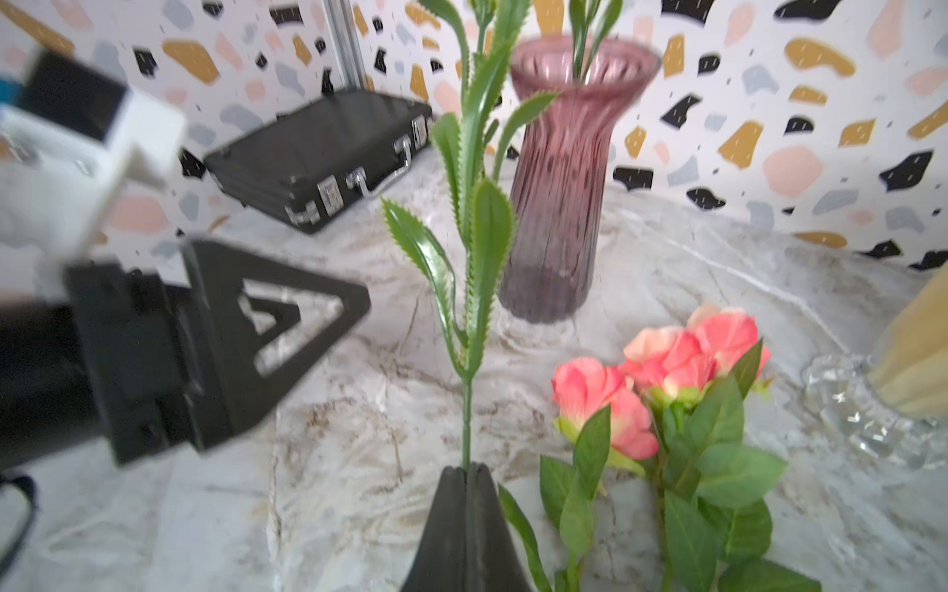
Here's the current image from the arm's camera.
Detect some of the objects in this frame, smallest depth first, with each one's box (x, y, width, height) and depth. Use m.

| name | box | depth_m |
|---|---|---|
| purple glass vase | [499, 37, 162, 286] | 0.250 |
| pink artificial flower | [619, 330, 97, 69] | 0.258 |
| pink artificial flower | [553, 358, 106, 101] | 0.262 |
| pink artificial flower | [687, 304, 85, 72] | 0.270 |
| black briefcase | [204, 89, 230, 145] | 0.435 |

